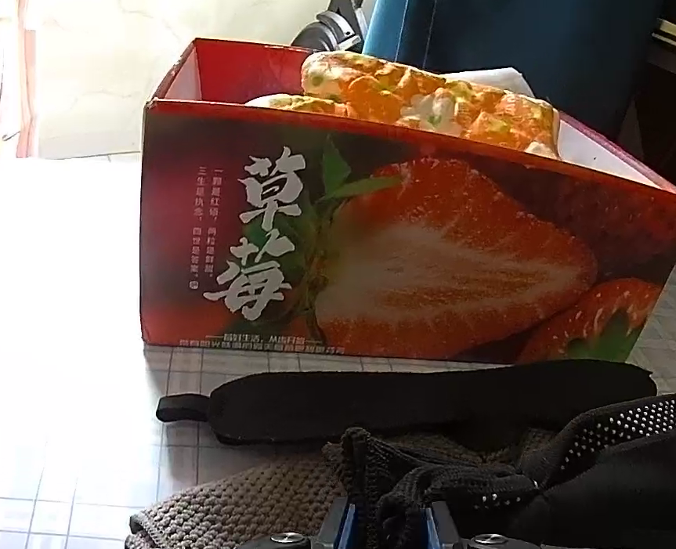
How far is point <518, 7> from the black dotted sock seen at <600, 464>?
20.0 inches
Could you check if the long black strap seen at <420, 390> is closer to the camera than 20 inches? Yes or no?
yes
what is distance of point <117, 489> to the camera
8.5 inches
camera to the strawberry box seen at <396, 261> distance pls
11.6 inches
